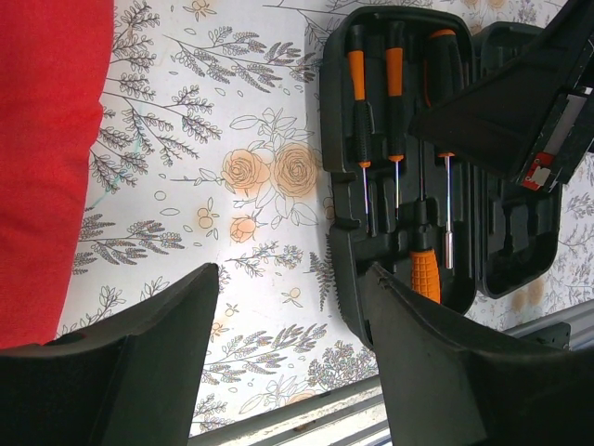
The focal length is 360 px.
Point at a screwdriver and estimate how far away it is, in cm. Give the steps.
Pixel: (355, 55)
Opposite edges: (354, 25), (368, 229)
Apparent span = √((368 - 354)² + (229 - 25)²) = 204 px
Physical span ≈ 13.9 cm
Distance from the camera = focal length · physical span / apparent span = 360 · 13.9 / 204 = 24.5 cm
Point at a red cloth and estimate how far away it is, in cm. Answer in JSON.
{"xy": [57, 42], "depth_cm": 15.9}
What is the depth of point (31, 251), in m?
0.168
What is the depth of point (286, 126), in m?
0.251
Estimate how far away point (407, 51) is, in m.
0.287
